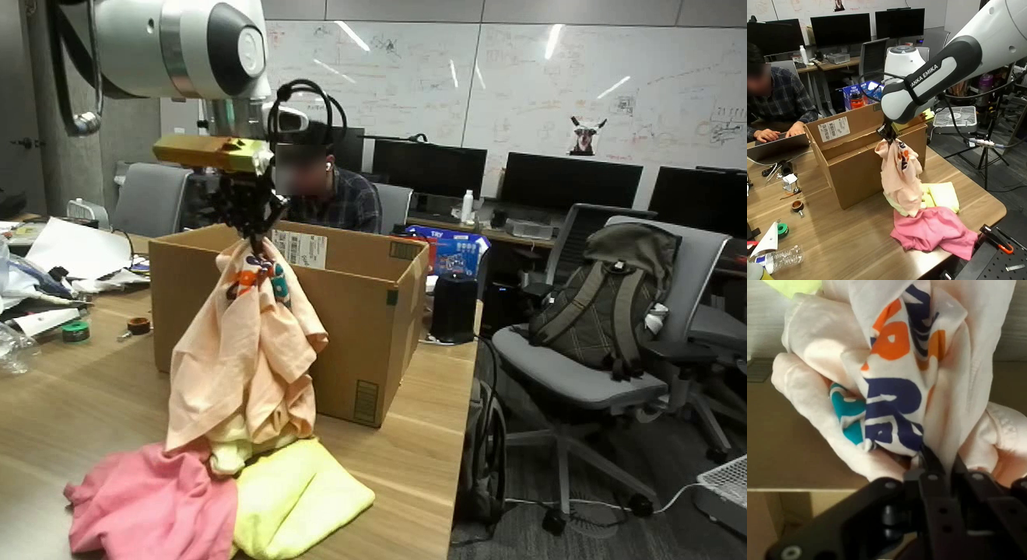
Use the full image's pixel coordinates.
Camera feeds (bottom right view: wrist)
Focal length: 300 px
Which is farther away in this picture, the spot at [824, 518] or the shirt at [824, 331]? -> the shirt at [824, 331]
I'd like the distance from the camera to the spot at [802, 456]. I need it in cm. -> 23.9 cm
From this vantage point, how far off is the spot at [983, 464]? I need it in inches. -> 6.6 in
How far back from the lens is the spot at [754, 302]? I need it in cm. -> 39.4 cm
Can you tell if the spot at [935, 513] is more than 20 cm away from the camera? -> no
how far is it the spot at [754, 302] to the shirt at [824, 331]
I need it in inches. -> 9.6 in
